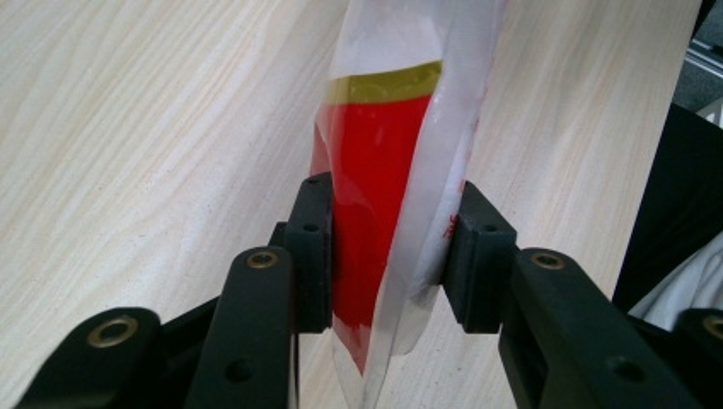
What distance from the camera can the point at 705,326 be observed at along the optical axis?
6.2 cm

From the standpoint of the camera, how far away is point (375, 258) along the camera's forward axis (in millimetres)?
84

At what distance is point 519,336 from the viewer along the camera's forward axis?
0.076 m

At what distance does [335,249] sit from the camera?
0.296 ft

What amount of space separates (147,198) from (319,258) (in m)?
0.168

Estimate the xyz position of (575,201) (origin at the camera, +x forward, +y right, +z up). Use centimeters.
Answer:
(23.1, 13.4, 0.2)

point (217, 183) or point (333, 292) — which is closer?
point (333, 292)

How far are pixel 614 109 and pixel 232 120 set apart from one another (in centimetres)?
25.4

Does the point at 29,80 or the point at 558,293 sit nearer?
the point at 558,293

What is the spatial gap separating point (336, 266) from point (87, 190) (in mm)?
190

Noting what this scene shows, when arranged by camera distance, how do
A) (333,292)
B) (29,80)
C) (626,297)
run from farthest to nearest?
(626,297), (29,80), (333,292)

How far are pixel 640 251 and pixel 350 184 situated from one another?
0.327m

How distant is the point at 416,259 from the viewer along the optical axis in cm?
8.4

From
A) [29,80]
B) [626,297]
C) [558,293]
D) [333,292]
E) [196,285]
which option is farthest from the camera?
[626,297]

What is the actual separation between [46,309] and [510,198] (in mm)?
263

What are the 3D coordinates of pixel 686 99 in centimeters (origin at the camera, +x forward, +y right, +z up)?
(103.5, 91.5, 29.6)

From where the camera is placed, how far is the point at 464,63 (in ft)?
0.231

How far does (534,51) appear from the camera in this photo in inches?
10.18

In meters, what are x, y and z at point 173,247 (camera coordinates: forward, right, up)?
(0.202, -0.103, -0.024)

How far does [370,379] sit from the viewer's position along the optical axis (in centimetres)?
9.3

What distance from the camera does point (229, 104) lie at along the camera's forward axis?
0.747 feet

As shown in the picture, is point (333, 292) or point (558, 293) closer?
point (558, 293)

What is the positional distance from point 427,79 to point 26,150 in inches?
9.67
